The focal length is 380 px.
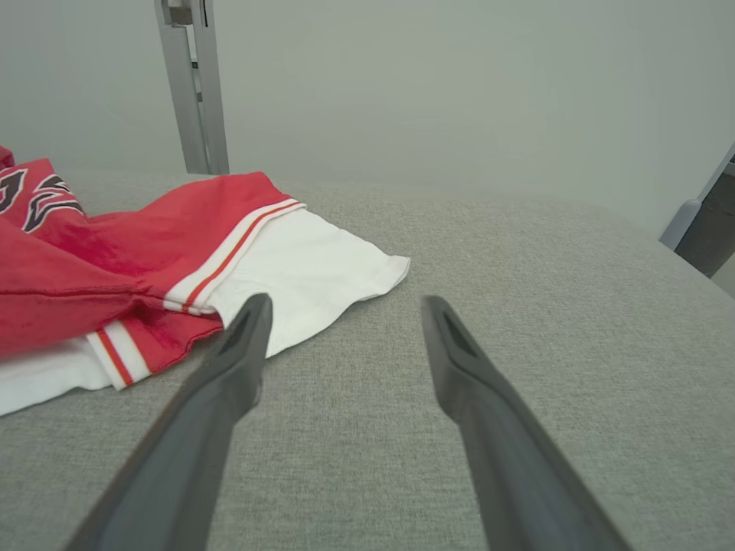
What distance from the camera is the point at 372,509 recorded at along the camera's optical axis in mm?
147

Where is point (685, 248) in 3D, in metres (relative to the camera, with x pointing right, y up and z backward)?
(0.738, 0.063, -0.923)

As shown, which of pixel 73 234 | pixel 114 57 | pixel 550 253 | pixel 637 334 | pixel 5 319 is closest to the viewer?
pixel 5 319

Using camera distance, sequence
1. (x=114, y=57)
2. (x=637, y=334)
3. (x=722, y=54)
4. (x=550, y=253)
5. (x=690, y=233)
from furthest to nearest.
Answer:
(x=690, y=233) > (x=722, y=54) > (x=114, y=57) > (x=550, y=253) > (x=637, y=334)

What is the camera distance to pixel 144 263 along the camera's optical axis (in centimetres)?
19.9

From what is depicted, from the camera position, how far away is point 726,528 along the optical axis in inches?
6.43

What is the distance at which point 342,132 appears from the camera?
64.0cm

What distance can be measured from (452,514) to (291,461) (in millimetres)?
67

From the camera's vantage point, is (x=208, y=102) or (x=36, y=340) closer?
(x=36, y=340)

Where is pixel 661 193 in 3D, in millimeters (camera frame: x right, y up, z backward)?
(594, 167, -803)

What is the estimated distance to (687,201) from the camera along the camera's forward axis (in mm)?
823

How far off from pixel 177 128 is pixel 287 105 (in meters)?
0.19

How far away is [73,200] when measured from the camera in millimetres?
208

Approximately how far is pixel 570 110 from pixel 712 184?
39.3 centimetres

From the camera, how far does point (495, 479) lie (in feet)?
0.21

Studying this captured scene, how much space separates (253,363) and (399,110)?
2.051 feet

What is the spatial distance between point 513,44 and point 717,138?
47.0 cm

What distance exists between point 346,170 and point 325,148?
0.06 metres

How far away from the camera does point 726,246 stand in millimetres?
927

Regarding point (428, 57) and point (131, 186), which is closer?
point (131, 186)

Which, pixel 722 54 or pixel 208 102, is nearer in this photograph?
pixel 208 102

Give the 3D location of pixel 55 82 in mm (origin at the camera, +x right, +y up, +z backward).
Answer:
(-483, 302, -527)

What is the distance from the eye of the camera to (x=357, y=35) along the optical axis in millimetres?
555
